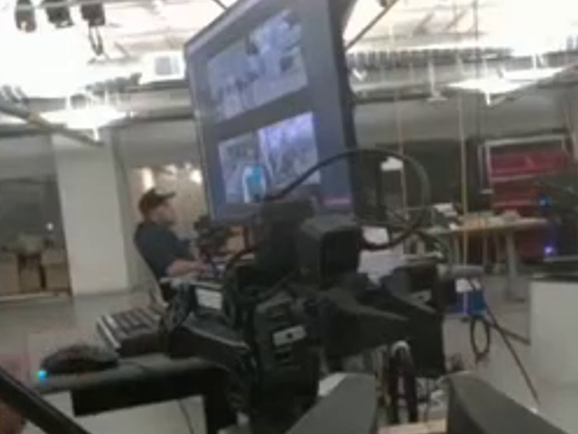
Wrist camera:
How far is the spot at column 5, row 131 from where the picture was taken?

about 4.46 m

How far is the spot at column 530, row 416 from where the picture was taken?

about 0.09 m

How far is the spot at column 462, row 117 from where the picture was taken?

about 4.10 m

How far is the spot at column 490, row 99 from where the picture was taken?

about 4.09 m

